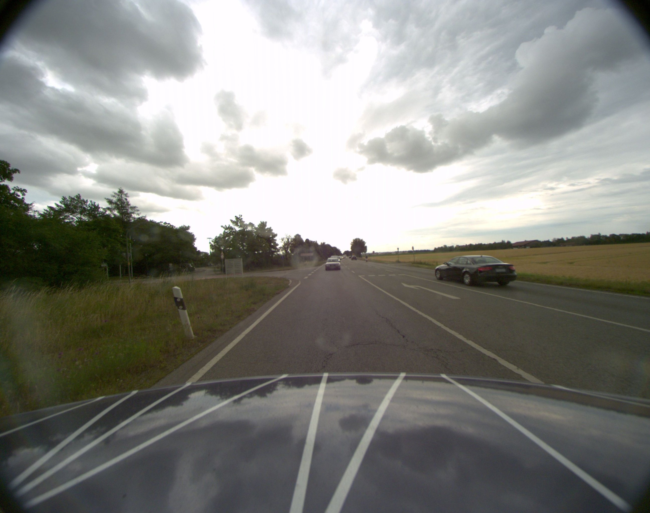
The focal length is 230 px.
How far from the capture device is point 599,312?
611 cm

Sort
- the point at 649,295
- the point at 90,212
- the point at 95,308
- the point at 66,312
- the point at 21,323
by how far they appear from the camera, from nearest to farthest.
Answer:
the point at 21,323 < the point at 66,312 < the point at 95,308 < the point at 649,295 < the point at 90,212

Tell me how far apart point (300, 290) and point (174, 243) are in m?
50.9

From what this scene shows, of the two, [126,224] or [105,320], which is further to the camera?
[126,224]

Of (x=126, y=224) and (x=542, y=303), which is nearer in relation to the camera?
(x=542, y=303)

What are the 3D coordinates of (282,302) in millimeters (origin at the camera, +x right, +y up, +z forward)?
(-1669, -1676, 8818)

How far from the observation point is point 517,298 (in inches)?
323

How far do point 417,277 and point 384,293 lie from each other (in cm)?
734

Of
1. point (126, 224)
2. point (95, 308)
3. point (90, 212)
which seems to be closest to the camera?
point (95, 308)

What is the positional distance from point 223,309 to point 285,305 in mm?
2216

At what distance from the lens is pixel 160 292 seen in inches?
400

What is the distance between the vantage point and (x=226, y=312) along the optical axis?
6836 mm

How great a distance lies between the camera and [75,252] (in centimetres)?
1164

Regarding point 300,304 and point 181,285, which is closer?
point 300,304

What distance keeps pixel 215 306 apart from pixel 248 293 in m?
2.58

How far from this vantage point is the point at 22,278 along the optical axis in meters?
9.99

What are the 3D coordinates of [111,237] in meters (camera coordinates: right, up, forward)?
(-26.79, 2.64, 28.46)

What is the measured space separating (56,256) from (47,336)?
30.9ft

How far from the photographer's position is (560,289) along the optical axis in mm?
9735

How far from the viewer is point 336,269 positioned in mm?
28706

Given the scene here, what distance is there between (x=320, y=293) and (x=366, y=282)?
15.2ft

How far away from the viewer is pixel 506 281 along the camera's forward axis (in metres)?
8.35

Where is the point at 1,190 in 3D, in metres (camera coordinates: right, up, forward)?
(-19.02, 4.00, 13.35)
